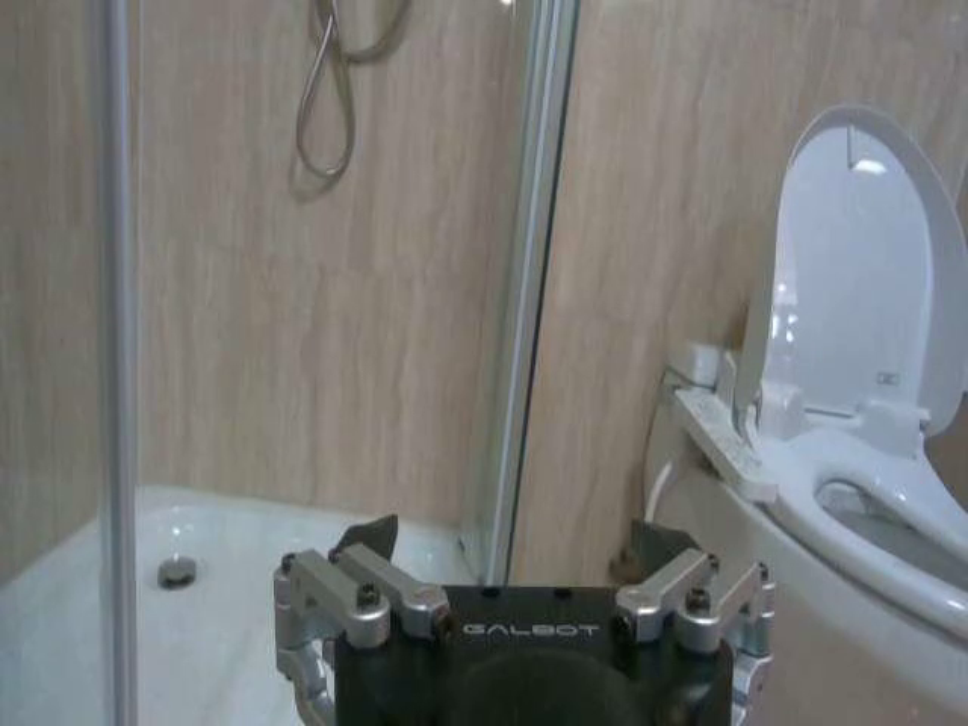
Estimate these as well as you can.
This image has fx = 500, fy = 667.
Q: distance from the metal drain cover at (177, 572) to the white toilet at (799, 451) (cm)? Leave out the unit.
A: 118.5
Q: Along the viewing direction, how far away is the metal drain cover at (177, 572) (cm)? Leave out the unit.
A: 96.1
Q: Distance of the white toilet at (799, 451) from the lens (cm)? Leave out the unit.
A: 88.8
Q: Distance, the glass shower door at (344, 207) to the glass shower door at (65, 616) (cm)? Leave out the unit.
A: 74.6
